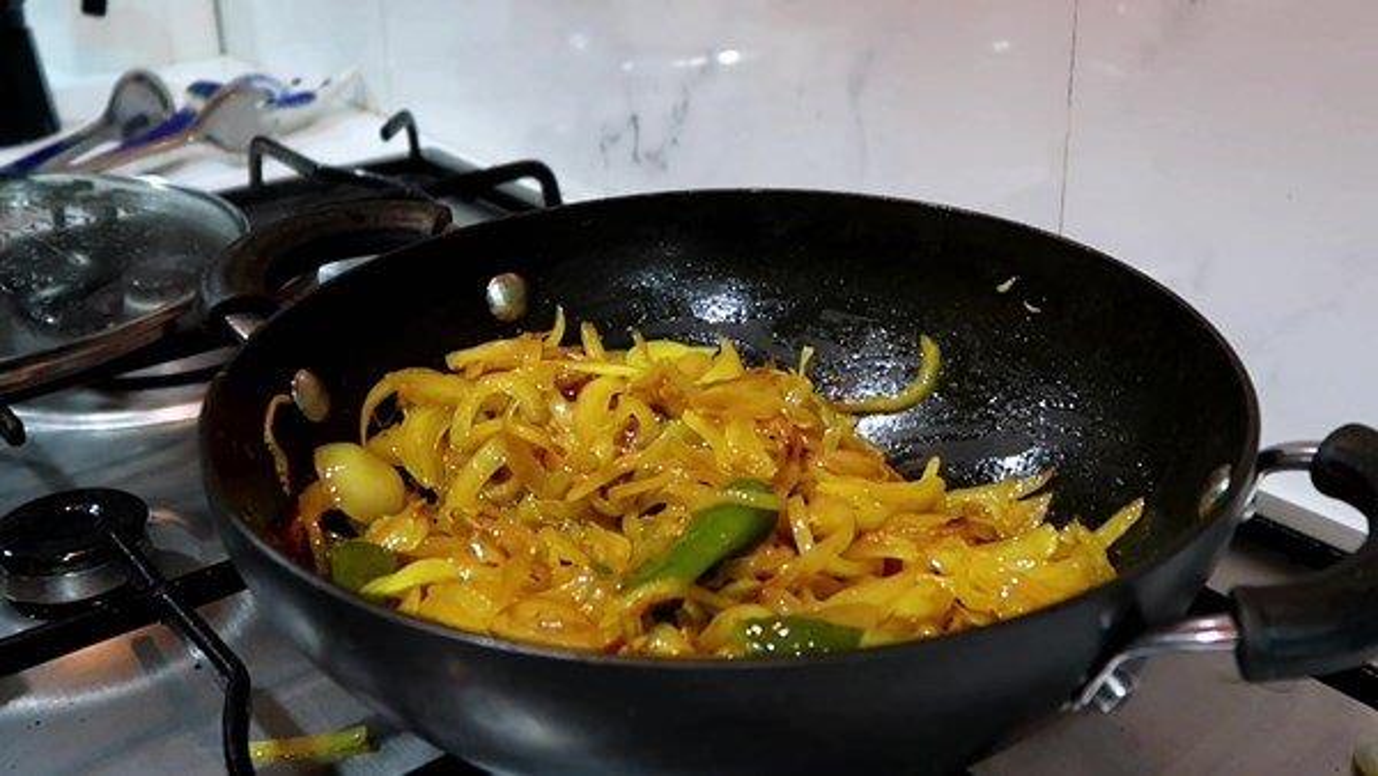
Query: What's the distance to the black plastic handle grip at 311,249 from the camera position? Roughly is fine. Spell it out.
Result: Sixty-seven centimetres
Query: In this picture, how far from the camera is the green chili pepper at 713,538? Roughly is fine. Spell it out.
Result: Fifty-seven centimetres
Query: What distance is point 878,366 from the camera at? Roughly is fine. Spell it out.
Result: Sixty-nine centimetres
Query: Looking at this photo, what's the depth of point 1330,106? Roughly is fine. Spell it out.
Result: Sixty-two centimetres
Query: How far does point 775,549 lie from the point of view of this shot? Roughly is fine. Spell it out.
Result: Fifty-eight centimetres
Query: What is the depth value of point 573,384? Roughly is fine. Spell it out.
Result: Sixty-six centimetres
